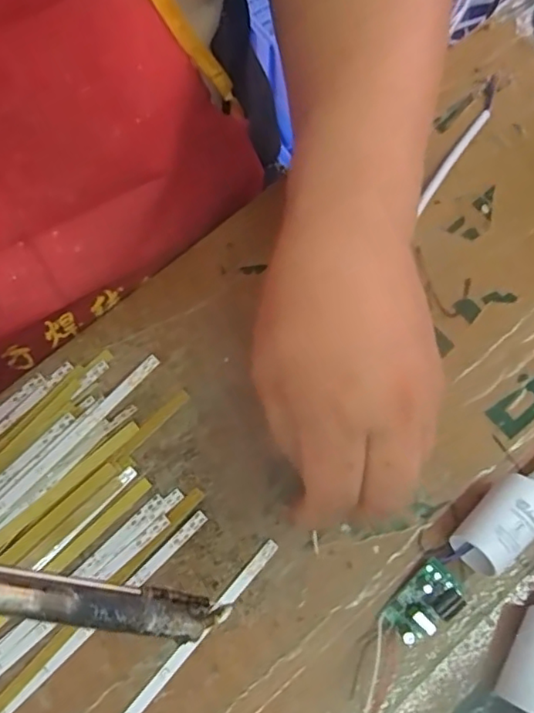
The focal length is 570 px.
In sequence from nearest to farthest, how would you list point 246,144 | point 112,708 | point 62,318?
point 112,708 → point 62,318 → point 246,144

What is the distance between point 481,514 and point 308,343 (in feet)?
0.390

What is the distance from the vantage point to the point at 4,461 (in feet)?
0.894

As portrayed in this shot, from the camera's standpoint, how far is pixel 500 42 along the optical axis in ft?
1.268

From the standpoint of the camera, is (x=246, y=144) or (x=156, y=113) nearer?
(x=156, y=113)

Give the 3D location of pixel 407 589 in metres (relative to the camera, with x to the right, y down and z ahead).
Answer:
(0.066, 0.110, 0.265)

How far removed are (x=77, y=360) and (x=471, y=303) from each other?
0.717ft

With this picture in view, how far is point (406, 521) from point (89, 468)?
160mm

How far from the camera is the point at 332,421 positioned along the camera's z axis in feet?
0.697

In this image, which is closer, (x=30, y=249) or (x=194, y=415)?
(x=30, y=249)

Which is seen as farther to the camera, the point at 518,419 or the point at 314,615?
the point at 518,419

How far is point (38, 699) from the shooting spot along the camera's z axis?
0.246m

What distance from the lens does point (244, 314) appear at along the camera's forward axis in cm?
32.1

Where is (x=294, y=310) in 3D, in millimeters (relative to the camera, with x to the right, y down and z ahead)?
(10, -17, 222)

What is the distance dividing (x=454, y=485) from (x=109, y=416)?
178 mm

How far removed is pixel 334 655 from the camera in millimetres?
256

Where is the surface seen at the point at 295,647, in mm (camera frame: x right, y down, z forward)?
(13, 136, 258)

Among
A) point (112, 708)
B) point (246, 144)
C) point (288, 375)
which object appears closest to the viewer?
point (288, 375)

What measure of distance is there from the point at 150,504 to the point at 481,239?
235 millimetres

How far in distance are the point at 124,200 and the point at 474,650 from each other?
26.3cm

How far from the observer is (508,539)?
25.0cm

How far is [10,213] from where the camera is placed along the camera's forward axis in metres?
0.254

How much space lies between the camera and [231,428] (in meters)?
0.295
